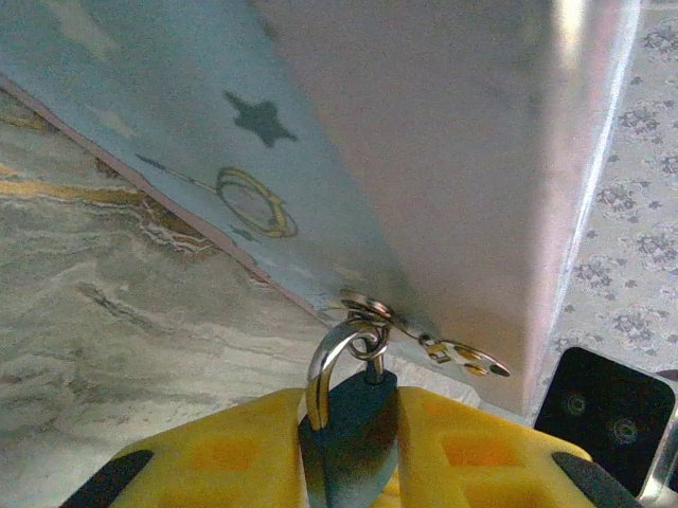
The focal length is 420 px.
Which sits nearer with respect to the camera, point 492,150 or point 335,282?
point 492,150

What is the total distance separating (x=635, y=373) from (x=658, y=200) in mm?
569

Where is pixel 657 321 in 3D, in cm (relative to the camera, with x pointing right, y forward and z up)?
(43.4, 56.9, -9.2)

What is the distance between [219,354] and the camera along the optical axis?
4.56 inches

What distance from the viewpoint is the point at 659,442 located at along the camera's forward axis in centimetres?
13.2

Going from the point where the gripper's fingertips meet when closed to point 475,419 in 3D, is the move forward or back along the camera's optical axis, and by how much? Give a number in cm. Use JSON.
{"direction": "back", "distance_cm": 1.9}

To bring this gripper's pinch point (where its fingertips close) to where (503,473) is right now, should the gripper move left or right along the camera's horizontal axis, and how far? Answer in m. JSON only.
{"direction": "right", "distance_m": 0.021}

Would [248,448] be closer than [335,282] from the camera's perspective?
Yes

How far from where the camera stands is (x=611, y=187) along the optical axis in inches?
23.91

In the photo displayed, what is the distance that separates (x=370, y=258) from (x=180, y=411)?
0.073 meters

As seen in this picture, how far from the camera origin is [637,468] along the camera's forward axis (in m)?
0.134

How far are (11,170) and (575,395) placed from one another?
174mm

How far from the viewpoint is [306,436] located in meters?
0.077

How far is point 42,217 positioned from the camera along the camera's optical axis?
0.230 ft

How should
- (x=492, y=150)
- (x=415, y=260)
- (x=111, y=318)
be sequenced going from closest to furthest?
(x=492, y=150)
(x=415, y=260)
(x=111, y=318)

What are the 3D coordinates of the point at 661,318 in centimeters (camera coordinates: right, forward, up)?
(43.9, 56.8, -8.8)

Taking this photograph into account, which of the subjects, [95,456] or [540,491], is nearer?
[540,491]

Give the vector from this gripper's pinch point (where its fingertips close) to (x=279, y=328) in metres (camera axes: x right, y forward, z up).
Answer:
(-0.023, 0.044, 0.011)

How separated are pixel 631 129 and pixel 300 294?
0.672 m

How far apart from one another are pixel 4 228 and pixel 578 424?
0.174m

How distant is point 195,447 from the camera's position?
6.6 cm

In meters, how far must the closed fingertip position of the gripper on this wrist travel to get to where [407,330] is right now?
0.024

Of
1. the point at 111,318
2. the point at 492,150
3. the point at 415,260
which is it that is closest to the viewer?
the point at 492,150

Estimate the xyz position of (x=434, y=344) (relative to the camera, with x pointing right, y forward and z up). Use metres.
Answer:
(0.023, 0.106, -0.023)

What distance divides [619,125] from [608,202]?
0.116 m

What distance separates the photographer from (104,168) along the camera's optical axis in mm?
77

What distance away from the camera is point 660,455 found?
0.431 ft
